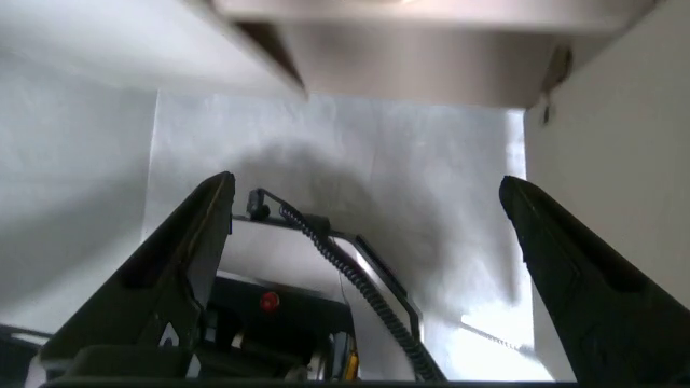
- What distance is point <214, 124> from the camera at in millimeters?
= 819
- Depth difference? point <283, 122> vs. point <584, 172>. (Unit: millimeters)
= 414
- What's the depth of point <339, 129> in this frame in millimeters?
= 760
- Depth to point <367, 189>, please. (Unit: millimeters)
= 749
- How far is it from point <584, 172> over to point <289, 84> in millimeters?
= 436
